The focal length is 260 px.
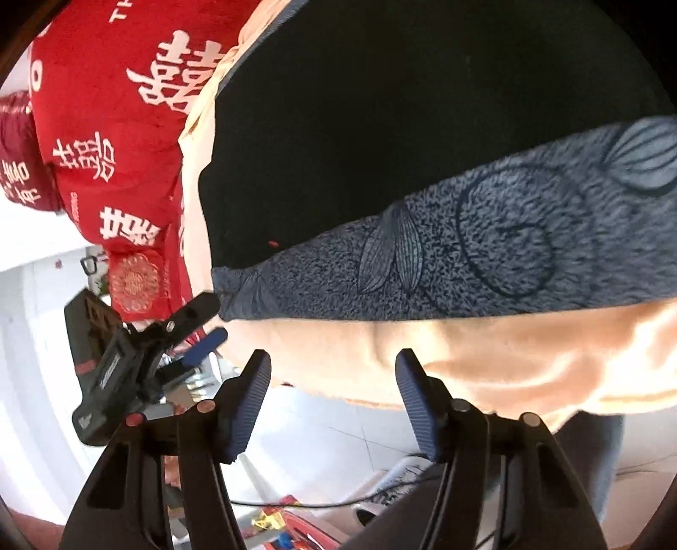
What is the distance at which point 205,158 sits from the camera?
1.215 ft

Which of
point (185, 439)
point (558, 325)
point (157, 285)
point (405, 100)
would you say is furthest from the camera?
point (157, 285)

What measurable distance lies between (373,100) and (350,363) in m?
0.162

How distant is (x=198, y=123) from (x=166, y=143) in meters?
0.147

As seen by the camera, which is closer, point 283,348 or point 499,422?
point 499,422

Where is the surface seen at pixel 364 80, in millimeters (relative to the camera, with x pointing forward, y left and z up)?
(107, -15, 107)

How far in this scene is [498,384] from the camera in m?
0.100

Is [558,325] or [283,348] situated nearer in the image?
[558,325]

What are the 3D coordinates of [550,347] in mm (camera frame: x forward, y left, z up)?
(77, -86, -25)

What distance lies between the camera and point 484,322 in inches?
3.97

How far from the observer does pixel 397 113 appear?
99 millimetres

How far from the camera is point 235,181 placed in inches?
8.61

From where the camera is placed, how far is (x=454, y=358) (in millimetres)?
117

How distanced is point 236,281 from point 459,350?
0.207 meters

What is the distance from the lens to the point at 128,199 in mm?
666

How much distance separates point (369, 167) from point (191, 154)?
48.3 centimetres

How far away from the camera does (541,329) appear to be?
0.262 feet

